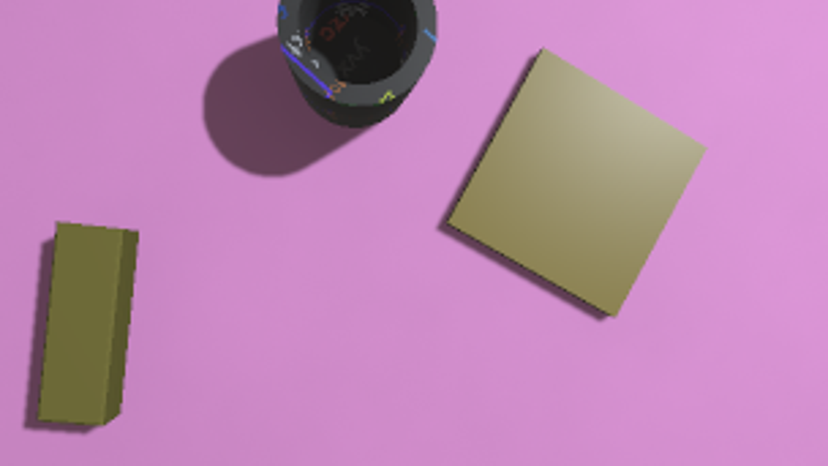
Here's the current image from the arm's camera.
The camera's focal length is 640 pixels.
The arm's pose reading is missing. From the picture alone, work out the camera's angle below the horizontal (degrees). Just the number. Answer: 83
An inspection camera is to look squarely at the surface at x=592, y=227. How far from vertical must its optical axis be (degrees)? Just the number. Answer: 0
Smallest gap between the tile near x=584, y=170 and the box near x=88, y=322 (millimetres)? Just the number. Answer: 88
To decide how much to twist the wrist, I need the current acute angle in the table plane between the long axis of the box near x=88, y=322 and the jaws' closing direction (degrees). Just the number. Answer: 84
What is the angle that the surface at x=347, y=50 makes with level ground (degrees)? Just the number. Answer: 0
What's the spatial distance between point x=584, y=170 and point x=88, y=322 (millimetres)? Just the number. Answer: 145
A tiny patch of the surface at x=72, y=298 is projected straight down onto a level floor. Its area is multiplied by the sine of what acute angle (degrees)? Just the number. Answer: 90
